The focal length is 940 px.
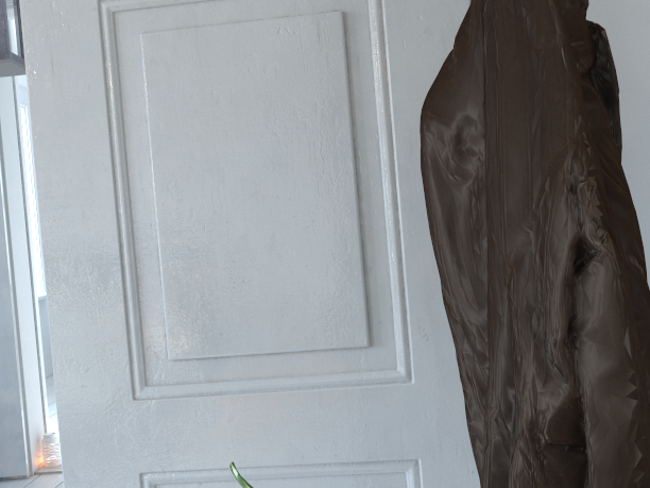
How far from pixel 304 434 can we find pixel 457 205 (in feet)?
1.59

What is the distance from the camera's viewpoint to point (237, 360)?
1.41m

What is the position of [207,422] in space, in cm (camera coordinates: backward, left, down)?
(-140, 18, 27)

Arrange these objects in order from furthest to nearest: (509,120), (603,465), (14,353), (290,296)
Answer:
(14,353)
(290,296)
(509,120)
(603,465)

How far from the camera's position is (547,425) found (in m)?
0.96

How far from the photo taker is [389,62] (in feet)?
4.52

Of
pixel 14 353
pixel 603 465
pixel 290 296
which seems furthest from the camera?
pixel 14 353

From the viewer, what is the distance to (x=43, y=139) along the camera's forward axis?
1.41 metres

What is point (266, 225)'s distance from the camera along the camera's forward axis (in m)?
1.39

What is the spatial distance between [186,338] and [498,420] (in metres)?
0.54

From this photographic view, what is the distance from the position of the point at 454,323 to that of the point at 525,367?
0.43 ft

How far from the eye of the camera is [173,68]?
1394 millimetres

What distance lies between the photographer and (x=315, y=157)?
139 cm

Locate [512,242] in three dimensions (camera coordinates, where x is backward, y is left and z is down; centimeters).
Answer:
(-100, -19, 0)

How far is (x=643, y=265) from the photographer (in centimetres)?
104

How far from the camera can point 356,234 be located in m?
1.39

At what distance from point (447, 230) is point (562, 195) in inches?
6.6

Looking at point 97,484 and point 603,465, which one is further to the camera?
point 97,484

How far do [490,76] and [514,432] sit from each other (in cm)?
38

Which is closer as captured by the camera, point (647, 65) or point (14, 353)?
point (647, 65)

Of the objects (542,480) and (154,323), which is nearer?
(542,480)

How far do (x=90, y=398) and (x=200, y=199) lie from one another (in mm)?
347

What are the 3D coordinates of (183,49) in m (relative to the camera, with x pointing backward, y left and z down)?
(-1.39, 0.21, -0.29)
